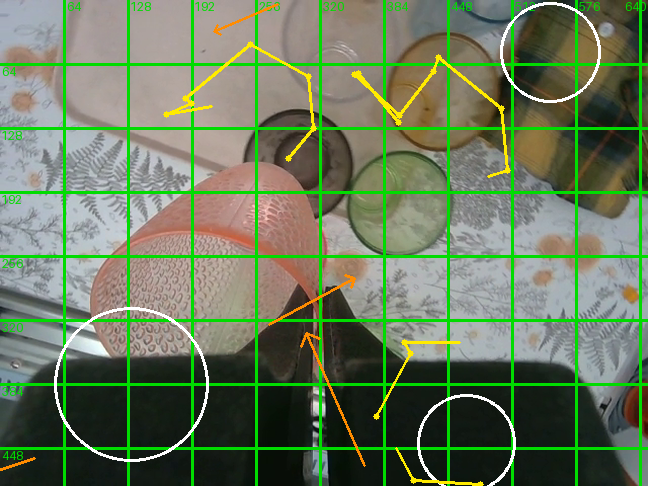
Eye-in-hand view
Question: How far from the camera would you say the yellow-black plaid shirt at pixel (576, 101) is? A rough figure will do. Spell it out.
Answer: four hundred three millimetres

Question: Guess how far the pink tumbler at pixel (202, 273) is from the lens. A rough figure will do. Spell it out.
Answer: one hundred seventy-three millimetres

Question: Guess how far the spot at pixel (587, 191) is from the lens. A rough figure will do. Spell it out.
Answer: four hundred thirty-one millimetres

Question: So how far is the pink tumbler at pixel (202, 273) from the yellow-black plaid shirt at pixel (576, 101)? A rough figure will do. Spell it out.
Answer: four hundred sixteen millimetres

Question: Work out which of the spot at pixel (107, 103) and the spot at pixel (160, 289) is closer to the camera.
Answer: the spot at pixel (160, 289)

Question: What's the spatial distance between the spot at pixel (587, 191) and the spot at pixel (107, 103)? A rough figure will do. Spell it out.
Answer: five hundred twenty-three millimetres

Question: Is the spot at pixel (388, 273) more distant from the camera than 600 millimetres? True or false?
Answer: false

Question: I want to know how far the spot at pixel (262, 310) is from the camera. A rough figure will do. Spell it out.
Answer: one hundred seventy-six millimetres

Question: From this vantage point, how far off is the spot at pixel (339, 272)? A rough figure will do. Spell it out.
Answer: four hundred sixty-seven millimetres

